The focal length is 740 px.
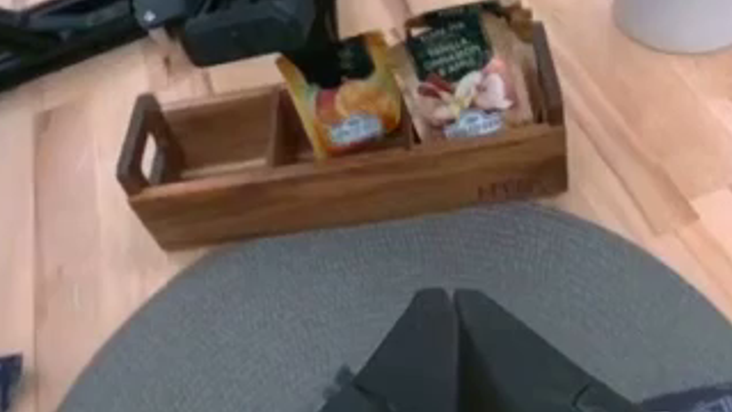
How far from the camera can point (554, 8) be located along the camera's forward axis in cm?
51.0

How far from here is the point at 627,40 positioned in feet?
1.56

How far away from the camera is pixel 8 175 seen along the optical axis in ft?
1.74

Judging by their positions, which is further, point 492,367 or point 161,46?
point 161,46

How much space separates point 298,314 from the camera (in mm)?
403

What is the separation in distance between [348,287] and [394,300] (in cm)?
2.8

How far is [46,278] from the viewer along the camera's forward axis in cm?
46.1

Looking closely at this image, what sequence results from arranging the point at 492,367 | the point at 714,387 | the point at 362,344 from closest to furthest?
the point at 492,367 < the point at 714,387 < the point at 362,344

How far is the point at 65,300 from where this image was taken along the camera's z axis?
0.45m

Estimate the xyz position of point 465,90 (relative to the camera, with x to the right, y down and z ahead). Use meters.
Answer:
(0.053, -0.061, 0.389)

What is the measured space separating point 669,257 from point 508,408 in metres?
0.34

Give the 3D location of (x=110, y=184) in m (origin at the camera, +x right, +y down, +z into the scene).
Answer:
(-0.171, -0.015, 0.499)

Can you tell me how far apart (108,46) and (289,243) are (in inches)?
10.65

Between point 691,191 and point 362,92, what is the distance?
186 mm

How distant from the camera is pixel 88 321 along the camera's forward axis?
1.423 ft

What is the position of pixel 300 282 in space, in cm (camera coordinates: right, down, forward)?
(-3.6, 4.3, 41.5)

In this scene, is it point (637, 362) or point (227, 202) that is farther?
point (227, 202)

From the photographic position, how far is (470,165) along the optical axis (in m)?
0.40

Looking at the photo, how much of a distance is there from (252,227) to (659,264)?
0.23 metres

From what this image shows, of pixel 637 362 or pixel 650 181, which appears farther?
pixel 650 181

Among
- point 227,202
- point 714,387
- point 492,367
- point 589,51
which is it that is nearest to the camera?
point 492,367

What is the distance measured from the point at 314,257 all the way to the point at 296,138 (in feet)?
0.25

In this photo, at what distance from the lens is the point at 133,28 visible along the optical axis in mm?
588
